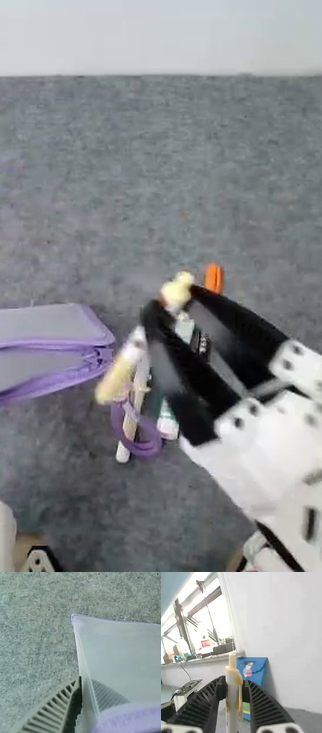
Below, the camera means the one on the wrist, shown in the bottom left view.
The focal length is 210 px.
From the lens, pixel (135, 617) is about 24.6cm away.
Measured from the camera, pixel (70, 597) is 24.6cm away.
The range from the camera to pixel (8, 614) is 24.4cm.
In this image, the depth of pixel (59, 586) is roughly 24.7cm.
